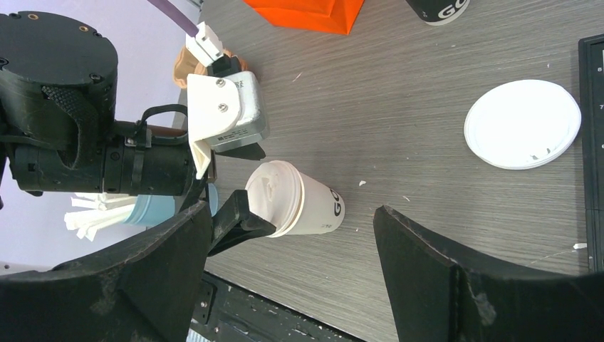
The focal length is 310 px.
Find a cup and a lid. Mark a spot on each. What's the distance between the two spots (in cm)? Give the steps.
Cup: pixel (294, 202), depth ≈ 32.9 cm
Lid: pixel (523, 120), depth ≈ 30.5 cm
Difference across the image ≈ 24.4 cm
Depth difference = 32.9 - 30.5 = 2.4 cm
Total distance = √(difference across the image² + depth difference²) = √(24.4² + 2.4²) = 24.5 cm
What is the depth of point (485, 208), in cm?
31.9
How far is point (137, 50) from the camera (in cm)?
80.4
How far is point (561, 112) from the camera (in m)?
0.28
